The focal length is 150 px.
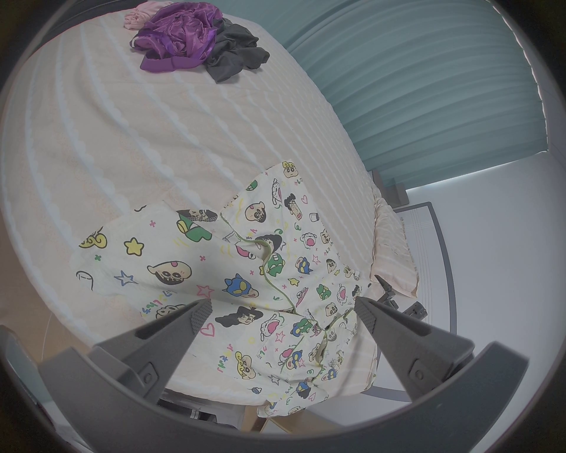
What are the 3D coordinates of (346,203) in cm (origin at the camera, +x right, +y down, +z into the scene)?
(26.7, -9.6, 60.1)

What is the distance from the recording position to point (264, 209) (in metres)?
0.28

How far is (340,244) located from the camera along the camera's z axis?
0.48 meters

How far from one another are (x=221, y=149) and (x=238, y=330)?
30.1 cm

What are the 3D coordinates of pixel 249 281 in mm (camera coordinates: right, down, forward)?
(-50, 84, 224)

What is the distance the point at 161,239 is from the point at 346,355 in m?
0.63

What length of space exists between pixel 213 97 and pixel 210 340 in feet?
1.44

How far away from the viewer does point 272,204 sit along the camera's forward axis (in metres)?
0.30

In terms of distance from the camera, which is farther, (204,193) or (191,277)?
(204,193)

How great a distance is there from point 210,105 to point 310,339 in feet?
1.80

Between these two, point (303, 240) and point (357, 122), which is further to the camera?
point (357, 122)

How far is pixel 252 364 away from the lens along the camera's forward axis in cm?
19.5

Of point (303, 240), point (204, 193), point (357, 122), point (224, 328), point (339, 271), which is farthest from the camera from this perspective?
point (357, 122)

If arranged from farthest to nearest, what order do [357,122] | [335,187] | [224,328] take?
[357,122] > [335,187] > [224,328]

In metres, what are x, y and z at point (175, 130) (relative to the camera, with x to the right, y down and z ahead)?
(-0.173, -0.155, 0.190)

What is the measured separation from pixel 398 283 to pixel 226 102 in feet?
3.58

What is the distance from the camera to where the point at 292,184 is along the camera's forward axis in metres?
0.36

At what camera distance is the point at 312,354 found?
0.29 metres

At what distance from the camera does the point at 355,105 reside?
101.0 centimetres

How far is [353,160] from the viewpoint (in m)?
0.89

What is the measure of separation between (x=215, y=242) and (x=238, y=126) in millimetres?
253

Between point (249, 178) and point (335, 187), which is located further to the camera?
point (335, 187)

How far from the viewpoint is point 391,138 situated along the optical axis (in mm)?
1085
